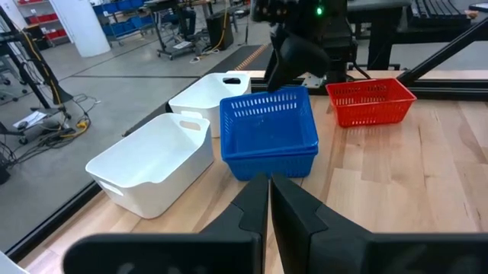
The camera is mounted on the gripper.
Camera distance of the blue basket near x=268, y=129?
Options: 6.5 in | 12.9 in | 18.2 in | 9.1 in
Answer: 18.2 in
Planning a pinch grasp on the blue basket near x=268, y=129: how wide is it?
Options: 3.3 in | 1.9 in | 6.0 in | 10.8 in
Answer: 6.0 in
